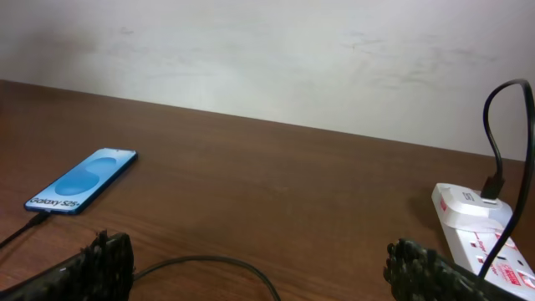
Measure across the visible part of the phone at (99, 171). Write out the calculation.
Physical size ≈ 15.6 cm
Opposite edges: (46, 211), (130, 150)
Apparent size = sqrt((130 - 46)^2 + (211 - 150)^2) = 104 px
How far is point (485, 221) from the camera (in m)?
0.30
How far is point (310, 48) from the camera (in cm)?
55.5
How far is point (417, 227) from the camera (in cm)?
35.6
